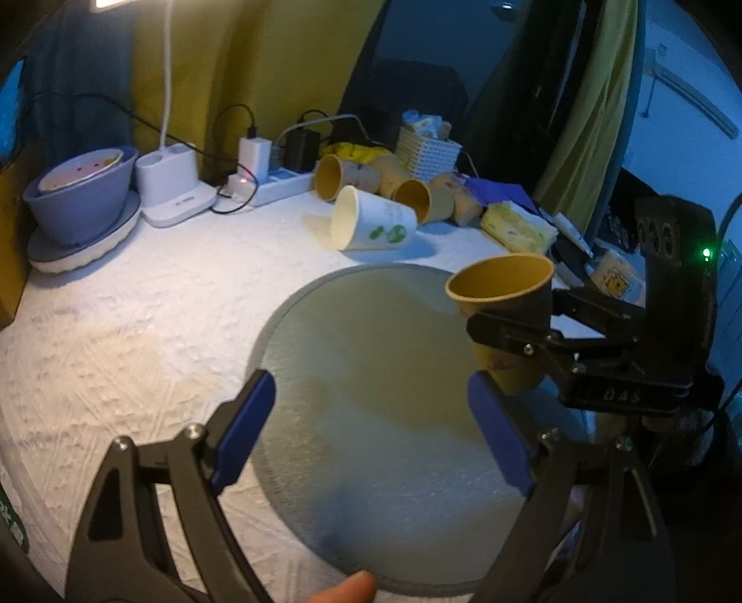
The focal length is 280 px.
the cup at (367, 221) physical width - 62 millimetres
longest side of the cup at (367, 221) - 96 millimetres
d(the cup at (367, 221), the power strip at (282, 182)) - 175 millimetres
